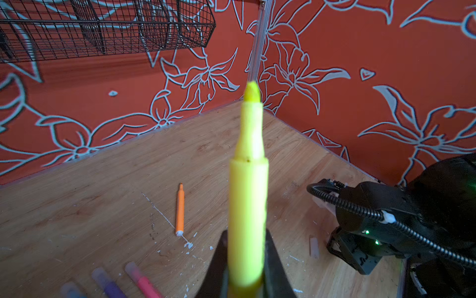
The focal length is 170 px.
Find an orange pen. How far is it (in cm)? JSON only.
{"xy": [180, 209], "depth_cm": 37.8}
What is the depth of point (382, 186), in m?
0.21
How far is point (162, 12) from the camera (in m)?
0.44
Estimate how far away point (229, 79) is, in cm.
74.3
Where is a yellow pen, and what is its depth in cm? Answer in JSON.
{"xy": [248, 193], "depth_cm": 5.8}
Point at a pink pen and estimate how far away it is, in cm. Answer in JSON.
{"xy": [144, 281], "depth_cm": 28.4}
